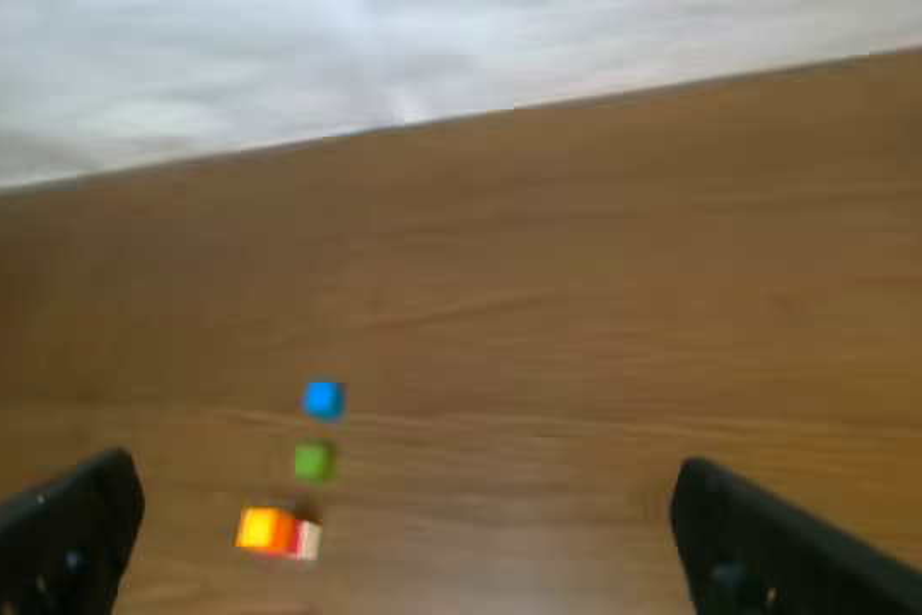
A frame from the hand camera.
### Work out how far left or right the blue cube at pixel [323, 392] is from the claw.
7.8cm left.

### Determine whether the green cube at pixel [311, 451] is within 24cm of the end-effector fingertips.
No.

### If the gripper moves 21cm in the direction it points, is it still short of the blue cube at pixel [323, 392], or not?
Yes.

